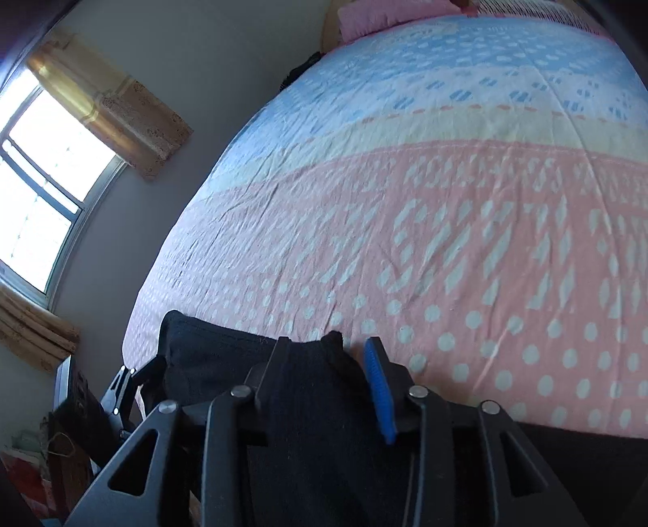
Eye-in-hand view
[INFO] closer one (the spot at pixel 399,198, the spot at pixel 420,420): the spot at pixel 420,420
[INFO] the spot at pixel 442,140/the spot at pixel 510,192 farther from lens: the spot at pixel 442,140
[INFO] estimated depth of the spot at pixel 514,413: 8 cm
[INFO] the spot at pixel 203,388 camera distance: 19 cm
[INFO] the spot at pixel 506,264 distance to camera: 12 cm
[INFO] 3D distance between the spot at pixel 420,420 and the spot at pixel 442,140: 22 cm
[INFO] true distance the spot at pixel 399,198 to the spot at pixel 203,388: 23 cm
